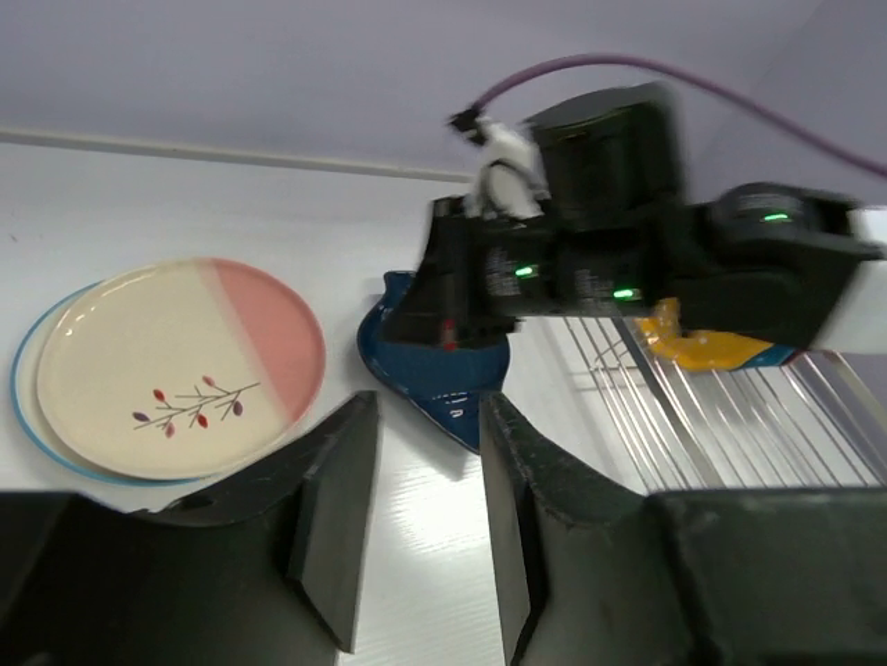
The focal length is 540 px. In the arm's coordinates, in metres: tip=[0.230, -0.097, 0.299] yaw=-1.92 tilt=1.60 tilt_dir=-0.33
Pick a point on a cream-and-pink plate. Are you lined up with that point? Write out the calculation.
Cream-and-pink plate: pixel (180, 371)
Where the gripper would land if lowered vertically: (291, 636)
Gap right in the image ≈ -0.123 m
Gap up in the image ≈ 0.184 m
Image right, in the arm's axes = (cos(yaw), sin(yaw)) = (cos(-1.92), sin(-1.92)) = (-0.342, -0.940)
Image up, in the arm's axes = (-sin(yaw), cos(yaw)) = (0.940, -0.342)
Move = gap right * image right + gap up * image up = -0.123 * (-0.342, -0.940) + 0.184 * (0.940, -0.342) = (0.215, 0.053) m
Target = tip + move = (0.230, -0.097) + (0.215, 0.053) = (0.445, -0.044) m
Length of the move = sqrt(0.215^2 + 0.053^2) = 0.221 m
Lined up (within 0.02 m)? 0.221 >= 0.02, so no
